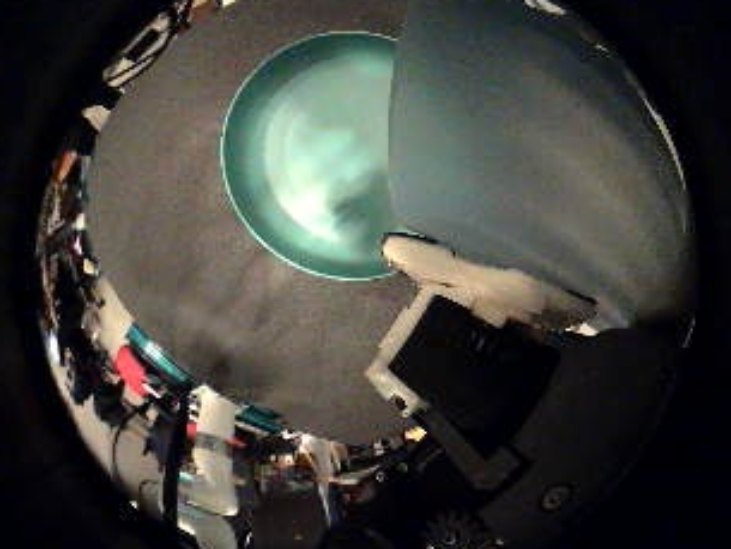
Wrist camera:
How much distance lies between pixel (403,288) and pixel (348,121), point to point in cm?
19.6
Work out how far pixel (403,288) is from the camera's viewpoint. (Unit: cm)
22.8
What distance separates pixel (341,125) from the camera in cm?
14.1
